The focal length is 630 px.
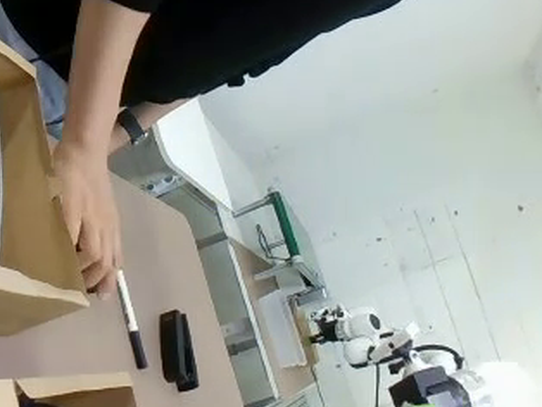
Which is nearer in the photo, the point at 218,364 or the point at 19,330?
the point at 19,330

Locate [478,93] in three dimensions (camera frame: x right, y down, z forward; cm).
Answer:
(122.0, -65.2, 350.9)

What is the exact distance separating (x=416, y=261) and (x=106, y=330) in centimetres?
280.9

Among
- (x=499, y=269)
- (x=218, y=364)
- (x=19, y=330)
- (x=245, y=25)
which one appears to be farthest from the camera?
(x=499, y=269)

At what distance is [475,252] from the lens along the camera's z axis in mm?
3285

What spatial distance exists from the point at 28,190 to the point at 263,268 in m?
1.740

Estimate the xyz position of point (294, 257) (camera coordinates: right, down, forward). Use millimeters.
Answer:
(80, 182, 2104)

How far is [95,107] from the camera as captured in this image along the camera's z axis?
589 millimetres

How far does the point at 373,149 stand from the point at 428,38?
0.747 m

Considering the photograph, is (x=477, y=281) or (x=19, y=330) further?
(x=477, y=281)

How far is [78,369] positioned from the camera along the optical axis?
23.63 inches

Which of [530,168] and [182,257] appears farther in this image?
[530,168]

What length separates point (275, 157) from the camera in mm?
3605

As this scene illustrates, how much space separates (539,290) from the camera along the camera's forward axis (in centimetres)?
316.6

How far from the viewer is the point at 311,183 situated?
11.585 ft

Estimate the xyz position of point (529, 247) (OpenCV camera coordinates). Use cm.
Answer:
(141.9, 21.7, 323.9)

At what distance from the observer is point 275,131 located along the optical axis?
11.193 feet

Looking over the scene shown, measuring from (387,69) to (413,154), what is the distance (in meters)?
0.549

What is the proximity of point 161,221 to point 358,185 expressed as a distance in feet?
8.249

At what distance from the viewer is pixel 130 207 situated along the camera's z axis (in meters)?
0.940

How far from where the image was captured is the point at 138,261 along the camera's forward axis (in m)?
0.886

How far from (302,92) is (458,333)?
150.2 cm

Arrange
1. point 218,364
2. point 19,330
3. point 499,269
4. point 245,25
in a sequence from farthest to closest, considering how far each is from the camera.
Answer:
point 499,269, point 218,364, point 245,25, point 19,330
